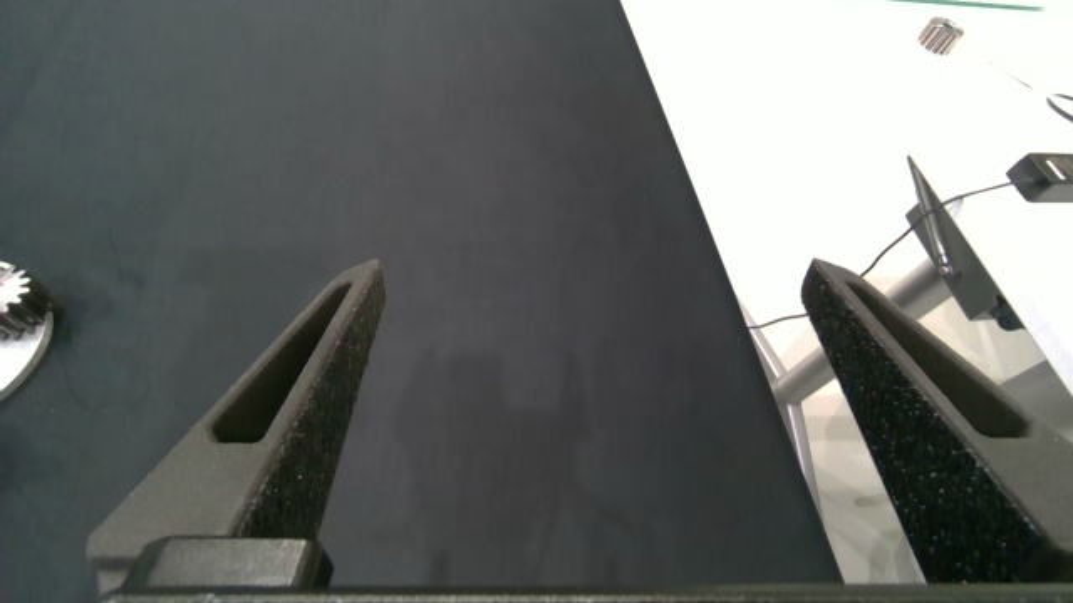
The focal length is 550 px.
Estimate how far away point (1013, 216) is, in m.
0.59
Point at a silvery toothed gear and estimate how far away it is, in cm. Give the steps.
Pixel: (24, 293)
Endpoints: (25, 272), (25, 332)
Size in the image = 332 - 272 = 60 px
Real size: about 4.0 cm
Distance from the camera = focal length * real size / size in the image = 550 * 4.0 / 60 = 36.7 cm
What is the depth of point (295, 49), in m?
0.57
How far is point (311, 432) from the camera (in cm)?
8.4
